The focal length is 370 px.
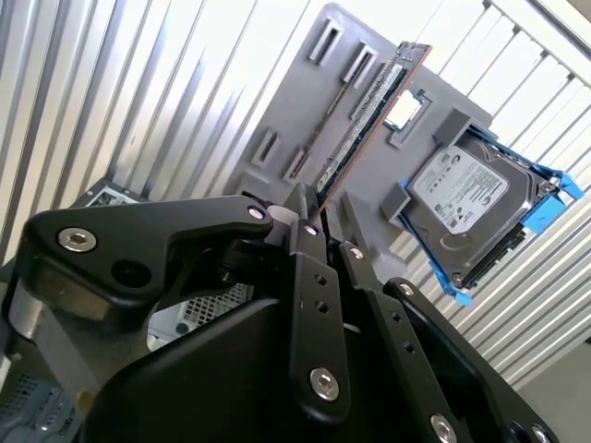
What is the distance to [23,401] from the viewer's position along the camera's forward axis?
1.735ft

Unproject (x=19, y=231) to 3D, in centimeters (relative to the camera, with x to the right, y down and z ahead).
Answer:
(-31.8, 1.2, 41.8)

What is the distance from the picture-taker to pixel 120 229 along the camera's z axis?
0.07 m

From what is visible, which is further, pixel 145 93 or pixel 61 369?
pixel 145 93

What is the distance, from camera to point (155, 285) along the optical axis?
67mm

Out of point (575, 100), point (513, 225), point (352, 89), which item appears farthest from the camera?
point (575, 100)

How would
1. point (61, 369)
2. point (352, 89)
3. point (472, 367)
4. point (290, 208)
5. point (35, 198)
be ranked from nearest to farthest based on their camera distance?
point (61, 369), point (472, 367), point (290, 208), point (352, 89), point (35, 198)

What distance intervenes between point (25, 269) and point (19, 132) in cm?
39.1

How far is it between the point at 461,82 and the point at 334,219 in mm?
297

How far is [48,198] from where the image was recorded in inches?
15.73

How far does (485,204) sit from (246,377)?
0.913 feet

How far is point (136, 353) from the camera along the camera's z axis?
2.54 inches

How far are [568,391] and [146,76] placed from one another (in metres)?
1.34

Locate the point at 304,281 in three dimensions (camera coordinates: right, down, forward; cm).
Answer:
(0.2, 1.5, 8.7)

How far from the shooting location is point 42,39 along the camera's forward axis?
32.6 centimetres

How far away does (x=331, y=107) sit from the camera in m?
0.36

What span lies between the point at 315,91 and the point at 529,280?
15.10 inches

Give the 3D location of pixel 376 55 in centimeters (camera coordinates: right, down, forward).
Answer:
(7.1, -14.3, 31.5)

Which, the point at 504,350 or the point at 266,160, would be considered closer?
the point at 266,160

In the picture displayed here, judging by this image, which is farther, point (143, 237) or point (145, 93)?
point (145, 93)

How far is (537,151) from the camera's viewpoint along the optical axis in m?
0.40

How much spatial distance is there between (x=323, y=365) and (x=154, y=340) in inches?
9.69

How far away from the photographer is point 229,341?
7.1cm
